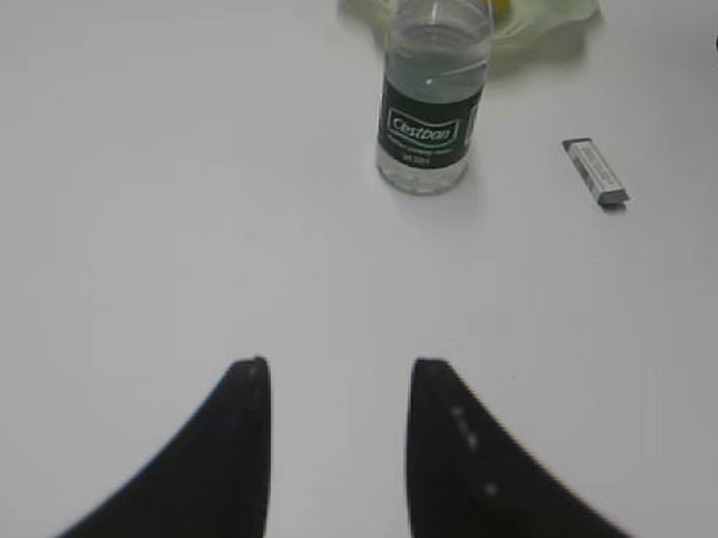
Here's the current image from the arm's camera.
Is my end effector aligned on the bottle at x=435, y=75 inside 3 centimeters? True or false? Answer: False.
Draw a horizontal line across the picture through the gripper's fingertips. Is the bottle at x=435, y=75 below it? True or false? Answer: False.
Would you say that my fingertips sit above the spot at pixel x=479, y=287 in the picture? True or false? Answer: False.
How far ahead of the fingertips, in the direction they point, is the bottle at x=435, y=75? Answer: Roughly 30.8 centimeters.
